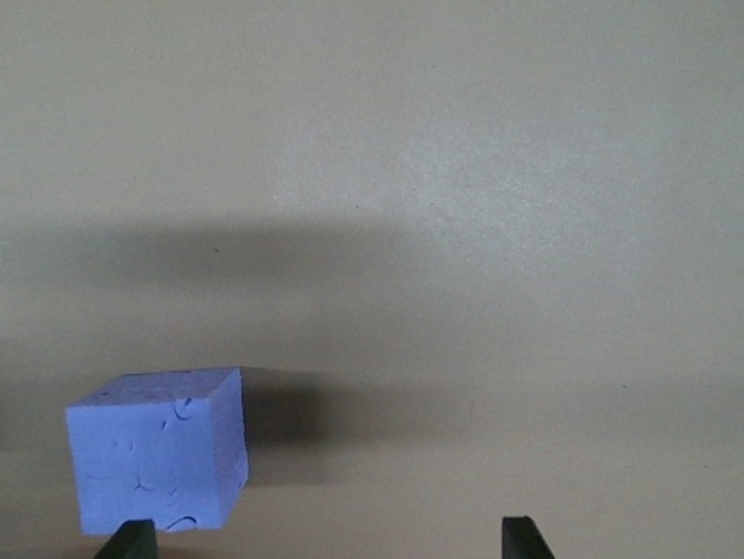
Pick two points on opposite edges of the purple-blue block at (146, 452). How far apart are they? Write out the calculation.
Actual span ≈ 7.8 cm
Edges: (73, 458), (244, 446)
Span in pixels = √((244 - 73)² + (458 - 446)²) = 171 px
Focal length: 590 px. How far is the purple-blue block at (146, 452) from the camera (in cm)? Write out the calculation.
Distance = focal length · actual span / span in pixels = 590 · 7.8 / 171 = 26.9 cm
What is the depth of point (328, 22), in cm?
28.3
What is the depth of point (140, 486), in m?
0.253
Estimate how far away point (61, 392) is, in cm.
30.7
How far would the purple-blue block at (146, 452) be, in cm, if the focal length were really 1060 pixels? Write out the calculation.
Distance = focal length · actual span / span in pixels = 1060 · 7.8 / 171 = 48.4 cm
